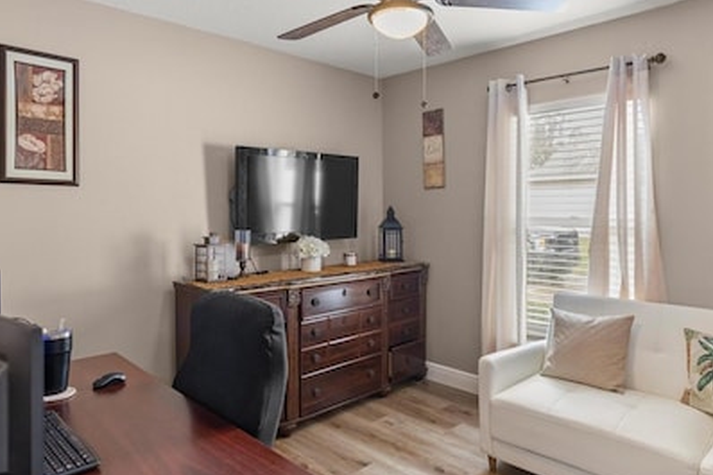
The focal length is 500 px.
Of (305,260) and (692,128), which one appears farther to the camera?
(305,260)

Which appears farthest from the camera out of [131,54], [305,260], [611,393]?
[305,260]

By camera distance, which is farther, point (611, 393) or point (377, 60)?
point (377, 60)

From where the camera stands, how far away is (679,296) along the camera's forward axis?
271cm

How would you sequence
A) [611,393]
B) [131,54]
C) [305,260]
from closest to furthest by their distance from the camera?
1. [611,393]
2. [131,54]
3. [305,260]

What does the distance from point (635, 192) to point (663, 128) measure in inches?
15.9

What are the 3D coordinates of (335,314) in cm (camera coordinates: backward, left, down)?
(-342, 12, 51)

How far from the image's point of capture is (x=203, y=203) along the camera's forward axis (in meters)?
3.40

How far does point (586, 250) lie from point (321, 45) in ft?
7.61

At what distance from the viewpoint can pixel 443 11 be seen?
2919 mm

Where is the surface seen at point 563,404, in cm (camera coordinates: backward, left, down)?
(-236, -100, 79)

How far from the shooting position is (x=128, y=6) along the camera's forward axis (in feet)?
9.66

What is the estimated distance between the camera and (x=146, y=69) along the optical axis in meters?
3.11

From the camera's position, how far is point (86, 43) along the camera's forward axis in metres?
2.89

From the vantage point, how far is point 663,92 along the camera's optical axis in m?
2.70

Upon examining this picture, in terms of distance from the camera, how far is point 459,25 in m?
3.13

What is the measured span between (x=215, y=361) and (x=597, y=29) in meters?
2.93

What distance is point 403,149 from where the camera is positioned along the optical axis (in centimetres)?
423

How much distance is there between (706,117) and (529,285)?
1518mm

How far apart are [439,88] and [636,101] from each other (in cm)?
157

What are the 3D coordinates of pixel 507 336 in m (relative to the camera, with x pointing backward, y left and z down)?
(-3.44, -1.07, 0.68)

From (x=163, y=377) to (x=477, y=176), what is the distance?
252cm

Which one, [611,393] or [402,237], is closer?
[611,393]
